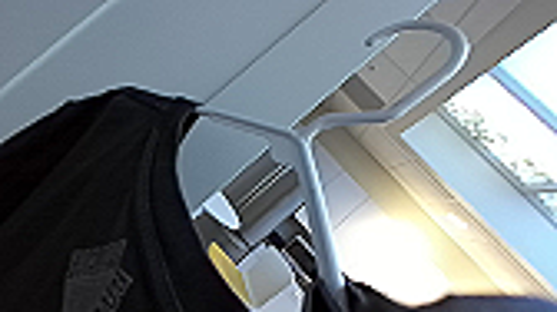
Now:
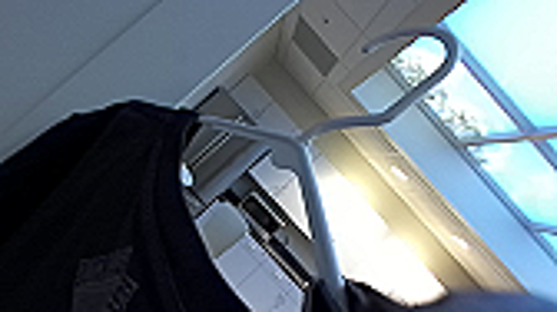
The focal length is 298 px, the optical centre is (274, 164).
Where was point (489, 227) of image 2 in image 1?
out of view
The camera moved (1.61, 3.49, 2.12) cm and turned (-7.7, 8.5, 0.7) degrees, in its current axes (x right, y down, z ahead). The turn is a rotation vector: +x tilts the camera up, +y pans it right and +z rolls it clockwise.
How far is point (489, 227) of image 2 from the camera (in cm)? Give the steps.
In image 1: out of view, so can't triangulate
Depth ≈ 362.9 cm
